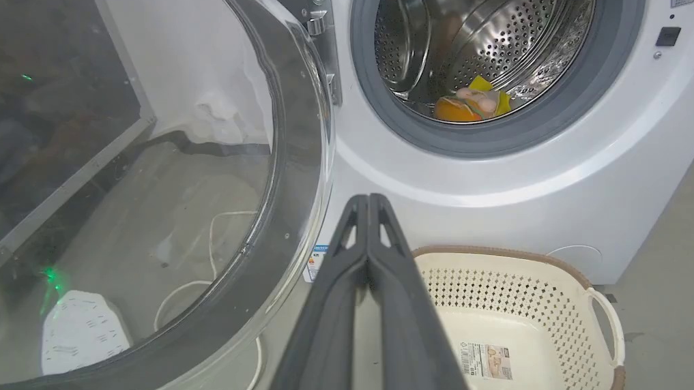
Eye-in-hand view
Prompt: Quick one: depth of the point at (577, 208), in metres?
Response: 0.490

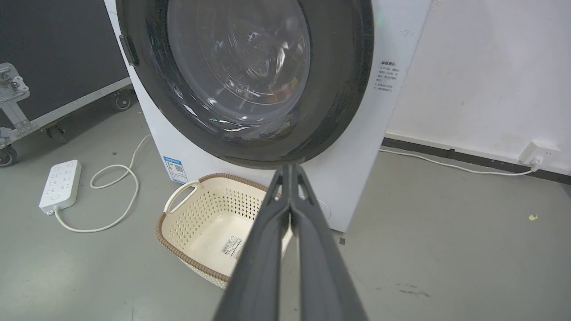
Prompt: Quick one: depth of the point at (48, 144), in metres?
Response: 0.968

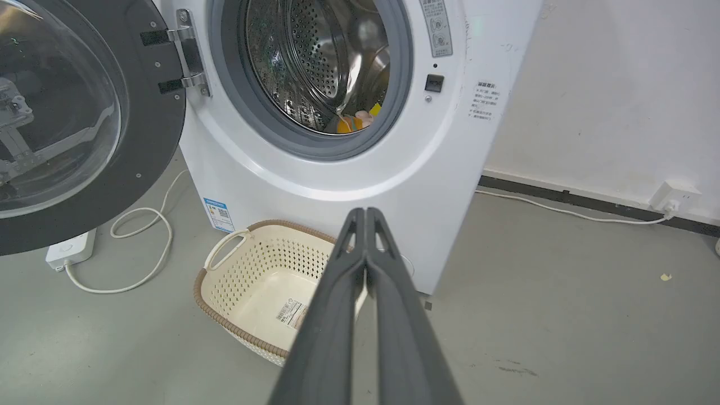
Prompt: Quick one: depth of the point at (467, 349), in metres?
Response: 0.565

